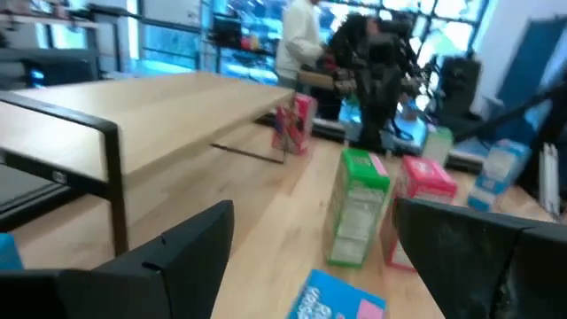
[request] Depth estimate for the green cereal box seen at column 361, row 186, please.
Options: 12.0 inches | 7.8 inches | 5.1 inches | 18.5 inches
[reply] 12.0 inches
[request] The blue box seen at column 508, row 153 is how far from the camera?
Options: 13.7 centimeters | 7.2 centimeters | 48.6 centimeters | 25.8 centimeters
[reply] 48.6 centimeters
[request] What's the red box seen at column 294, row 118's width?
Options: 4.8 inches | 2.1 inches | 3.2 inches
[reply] 3.2 inches
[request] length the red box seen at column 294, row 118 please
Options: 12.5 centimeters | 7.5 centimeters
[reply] 12.5 centimeters
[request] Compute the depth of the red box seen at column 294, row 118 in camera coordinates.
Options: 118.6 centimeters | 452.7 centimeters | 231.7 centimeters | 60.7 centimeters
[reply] 60.7 centimeters
